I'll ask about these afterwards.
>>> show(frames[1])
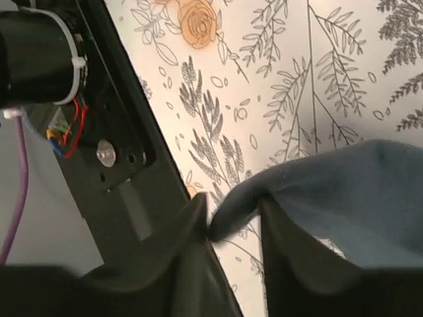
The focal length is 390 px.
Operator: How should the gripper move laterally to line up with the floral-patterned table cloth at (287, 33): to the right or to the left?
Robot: right
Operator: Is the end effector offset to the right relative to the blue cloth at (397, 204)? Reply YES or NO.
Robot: NO
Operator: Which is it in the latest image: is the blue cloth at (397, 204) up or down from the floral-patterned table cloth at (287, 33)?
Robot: down
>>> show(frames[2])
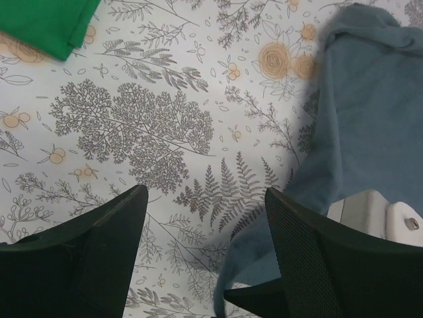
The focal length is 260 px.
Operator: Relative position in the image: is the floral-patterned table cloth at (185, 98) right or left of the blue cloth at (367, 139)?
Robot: left
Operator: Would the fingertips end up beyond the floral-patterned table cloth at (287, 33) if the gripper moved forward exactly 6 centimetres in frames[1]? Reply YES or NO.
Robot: NO
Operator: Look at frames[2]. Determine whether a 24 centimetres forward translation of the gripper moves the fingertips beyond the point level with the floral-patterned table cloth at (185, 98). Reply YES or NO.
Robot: YES
